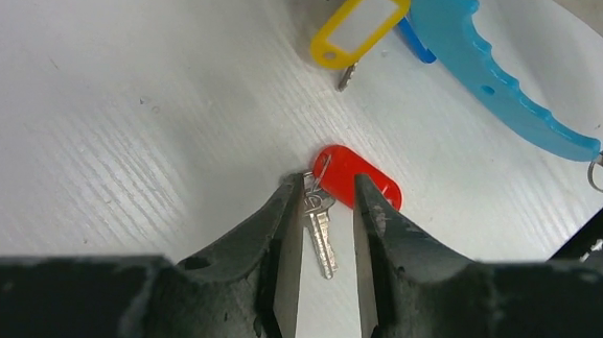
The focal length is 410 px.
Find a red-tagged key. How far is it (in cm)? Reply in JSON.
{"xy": [338, 166], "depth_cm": 18.0}
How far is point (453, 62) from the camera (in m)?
0.175
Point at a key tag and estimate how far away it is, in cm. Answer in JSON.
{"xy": [376, 5], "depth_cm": 14.9}
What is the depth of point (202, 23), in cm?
16.4
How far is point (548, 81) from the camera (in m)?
0.221
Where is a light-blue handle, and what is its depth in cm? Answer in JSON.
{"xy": [442, 13], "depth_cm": 15.4}
